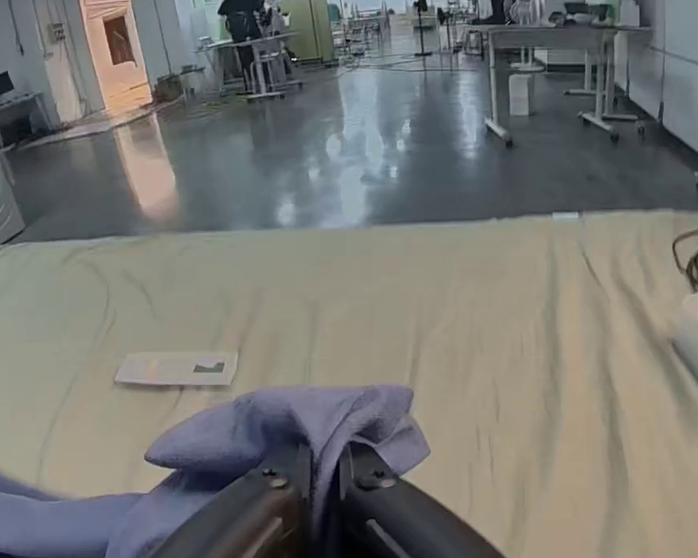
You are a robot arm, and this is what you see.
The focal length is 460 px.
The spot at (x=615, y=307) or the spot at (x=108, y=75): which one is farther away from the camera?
The spot at (x=108, y=75).

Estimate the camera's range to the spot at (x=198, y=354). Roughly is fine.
2 feet.

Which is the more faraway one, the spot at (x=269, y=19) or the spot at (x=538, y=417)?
The spot at (x=269, y=19).

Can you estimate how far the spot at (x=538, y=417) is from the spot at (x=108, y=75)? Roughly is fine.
26 feet.

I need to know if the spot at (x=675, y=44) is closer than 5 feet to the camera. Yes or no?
No.

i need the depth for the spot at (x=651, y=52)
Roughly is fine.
9 feet.

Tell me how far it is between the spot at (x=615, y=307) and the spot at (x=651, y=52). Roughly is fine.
11 feet.

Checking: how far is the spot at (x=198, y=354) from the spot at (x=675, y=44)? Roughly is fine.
11 feet.

